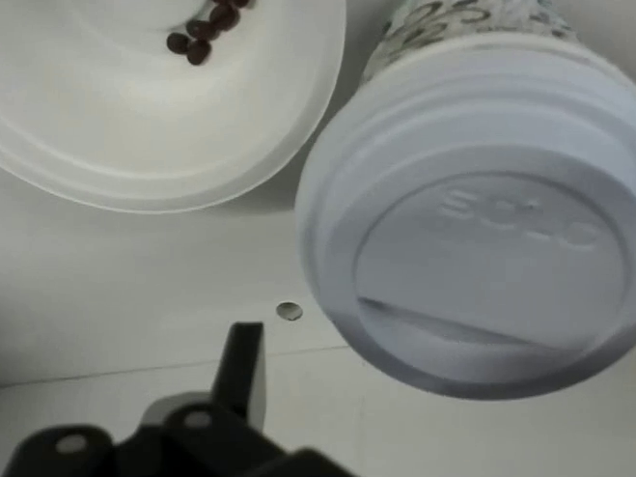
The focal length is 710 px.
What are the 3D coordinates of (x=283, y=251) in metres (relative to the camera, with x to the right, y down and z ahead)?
(-0.017, 0.007, 0.351)

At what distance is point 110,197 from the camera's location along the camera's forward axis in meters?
0.269

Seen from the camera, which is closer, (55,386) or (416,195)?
(416,195)

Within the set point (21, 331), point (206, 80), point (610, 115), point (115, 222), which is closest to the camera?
point (610, 115)

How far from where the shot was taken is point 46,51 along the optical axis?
0.909 feet

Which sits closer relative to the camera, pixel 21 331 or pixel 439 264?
pixel 439 264

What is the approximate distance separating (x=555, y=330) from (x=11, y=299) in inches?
12.72

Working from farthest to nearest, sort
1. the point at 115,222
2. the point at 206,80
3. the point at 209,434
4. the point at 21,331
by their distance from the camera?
the point at 21,331 → the point at 115,222 → the point at 206,80 → the point at 209,434

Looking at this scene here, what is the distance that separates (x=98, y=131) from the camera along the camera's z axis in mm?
278

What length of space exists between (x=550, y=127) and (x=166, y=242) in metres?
0.254

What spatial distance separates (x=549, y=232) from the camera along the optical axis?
0.142 metres

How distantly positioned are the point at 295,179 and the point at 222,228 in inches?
1.92

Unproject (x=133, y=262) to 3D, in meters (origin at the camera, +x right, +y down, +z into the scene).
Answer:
(-0.095, 0.012, 0.366)

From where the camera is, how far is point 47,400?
0.417 meters

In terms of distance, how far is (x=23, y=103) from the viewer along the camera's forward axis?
0.877 feet

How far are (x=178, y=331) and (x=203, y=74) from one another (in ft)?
0.537

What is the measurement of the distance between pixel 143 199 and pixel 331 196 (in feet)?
0.462

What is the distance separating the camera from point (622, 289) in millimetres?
148

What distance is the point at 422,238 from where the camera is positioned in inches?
5.80

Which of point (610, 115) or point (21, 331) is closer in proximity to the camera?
point (610, 115)

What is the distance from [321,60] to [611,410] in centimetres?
21.6

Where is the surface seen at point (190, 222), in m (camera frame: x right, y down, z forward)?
(-0.062, -0.008, 0.346)

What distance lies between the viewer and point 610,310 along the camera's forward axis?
152 mm
